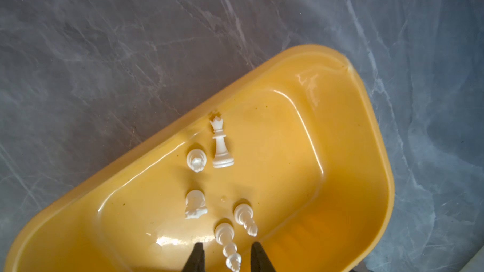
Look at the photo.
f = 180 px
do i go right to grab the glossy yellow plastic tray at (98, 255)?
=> no
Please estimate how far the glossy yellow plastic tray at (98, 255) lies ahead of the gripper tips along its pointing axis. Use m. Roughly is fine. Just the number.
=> 0.04
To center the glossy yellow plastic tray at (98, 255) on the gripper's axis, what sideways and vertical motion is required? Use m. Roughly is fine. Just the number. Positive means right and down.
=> -0.11, 0.05
